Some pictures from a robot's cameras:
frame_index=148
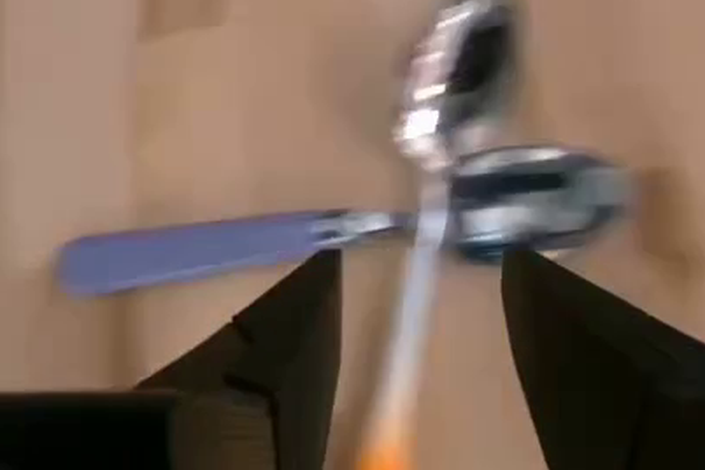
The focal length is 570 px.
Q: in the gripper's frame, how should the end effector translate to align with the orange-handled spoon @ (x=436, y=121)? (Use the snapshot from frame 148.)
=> 0.7 cm right and 1.3 cm up
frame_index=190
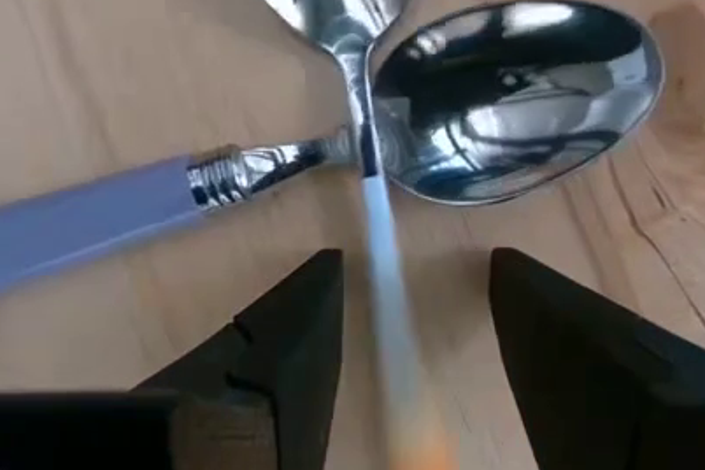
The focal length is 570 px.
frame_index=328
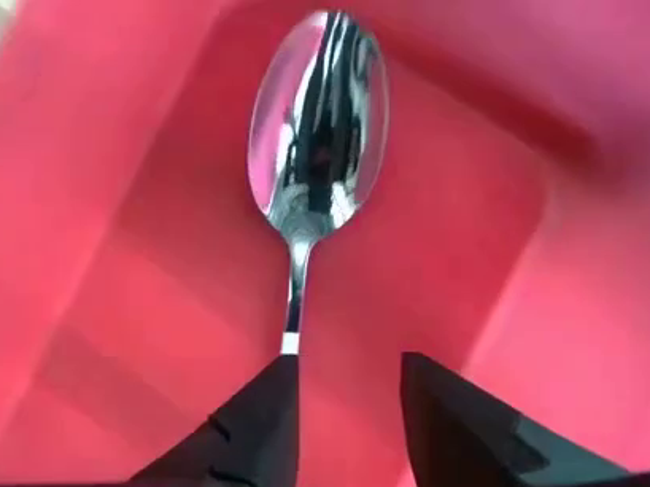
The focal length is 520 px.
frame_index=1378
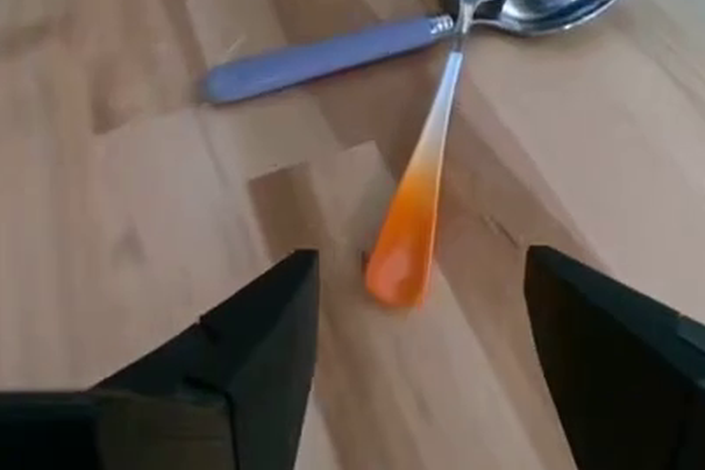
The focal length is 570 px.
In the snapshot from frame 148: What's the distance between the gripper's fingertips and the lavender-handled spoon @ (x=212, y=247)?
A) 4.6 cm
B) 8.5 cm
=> B)
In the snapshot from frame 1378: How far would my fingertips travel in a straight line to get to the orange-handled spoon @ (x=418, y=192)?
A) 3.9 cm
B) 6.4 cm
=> B)
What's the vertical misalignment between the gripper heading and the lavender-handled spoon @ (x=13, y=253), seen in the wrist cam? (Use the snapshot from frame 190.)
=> 0.3 cm up
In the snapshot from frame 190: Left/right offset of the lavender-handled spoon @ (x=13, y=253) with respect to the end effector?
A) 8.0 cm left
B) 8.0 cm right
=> A)
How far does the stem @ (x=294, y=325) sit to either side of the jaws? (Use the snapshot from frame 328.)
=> 1.4 cm left
